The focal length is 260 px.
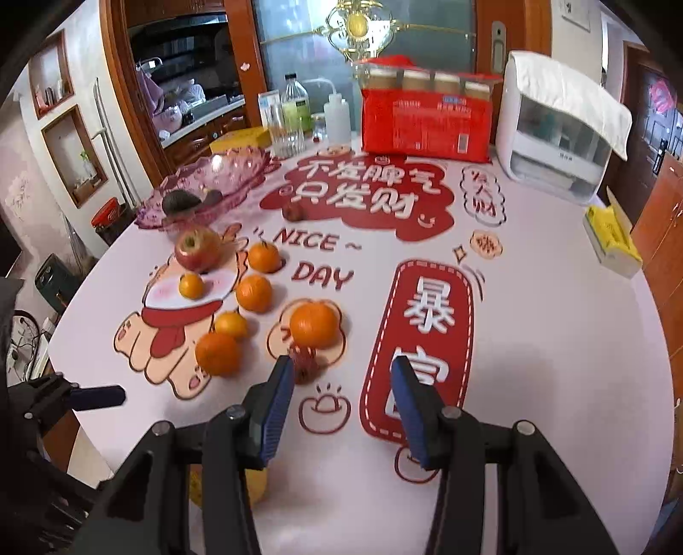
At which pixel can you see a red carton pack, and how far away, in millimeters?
[424,124], 431 millimeters

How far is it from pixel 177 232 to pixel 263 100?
1.688 ft

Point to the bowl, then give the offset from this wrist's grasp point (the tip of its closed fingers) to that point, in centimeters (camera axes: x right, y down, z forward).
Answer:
(222,170), offset (-25.9, -30.2, 34.5)

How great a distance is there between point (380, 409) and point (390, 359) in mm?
49

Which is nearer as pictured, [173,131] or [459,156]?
[459,156]

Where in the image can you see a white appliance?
[555, 141]

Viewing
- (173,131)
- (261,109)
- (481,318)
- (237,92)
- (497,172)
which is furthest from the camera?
(237,92)

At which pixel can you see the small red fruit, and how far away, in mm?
(305, 363), 219 mm

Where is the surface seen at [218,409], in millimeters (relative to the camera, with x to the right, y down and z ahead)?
(-121, 112, 216)

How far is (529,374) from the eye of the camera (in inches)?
8.14

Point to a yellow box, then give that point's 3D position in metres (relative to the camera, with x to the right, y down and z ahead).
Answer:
(240, 139), at (-0.276, -0.421, 0.581)

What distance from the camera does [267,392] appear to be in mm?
89

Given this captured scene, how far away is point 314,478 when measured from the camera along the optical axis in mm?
175

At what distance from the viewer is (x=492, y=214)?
0.363 m

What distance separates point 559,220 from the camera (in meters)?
0.351

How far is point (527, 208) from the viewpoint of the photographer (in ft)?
1.221

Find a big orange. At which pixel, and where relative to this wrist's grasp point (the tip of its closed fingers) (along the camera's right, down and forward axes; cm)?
(313, 324), offset (-2.7, -1.0, 10.2)

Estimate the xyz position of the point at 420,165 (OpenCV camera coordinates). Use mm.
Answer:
(160, -265, 474)

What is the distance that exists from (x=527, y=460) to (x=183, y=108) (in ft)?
6.131

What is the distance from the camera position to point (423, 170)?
458 mm

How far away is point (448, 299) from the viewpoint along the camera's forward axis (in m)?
0.272

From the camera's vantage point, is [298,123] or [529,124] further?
[298,123]

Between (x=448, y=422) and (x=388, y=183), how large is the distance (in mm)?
433
